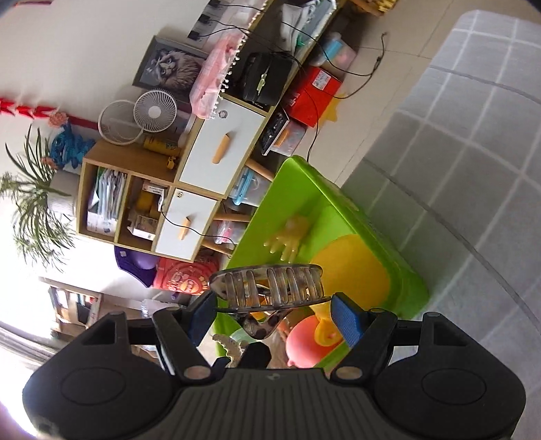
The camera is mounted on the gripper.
From where the camera stands, is the spot at pixel [75, 237] or the spot at pixel [362, 112] closer? Answer: the spot at pixel [362, 112]
between the spot at pixel [52, 271] and the spot at pixel [58, 307] which is further from camera Answer: the spot at pixel [58, 307]
how much farther is the spot at pixel [268, 68] compared to the spot at pixel [483, 174]
Round it. Say it as you would aloud. Answer: sixty-one centimetres
Please give distance of the spot at pixel [483, 174] from the spot at pixel [268, 68]. Round it. Say it as you would aloud. Answer: seventy-eight centimetres
How much is the distance from the spot at pixel [52, 271] to the spot at pixel [248, 15]? Round it. Say it as you would aloud. Answer: one hundred eighty-eight centimetres
Is the spot at pixel [248, 15] at less than 120 centimetres from the camera? (yes/no) Answer: yes
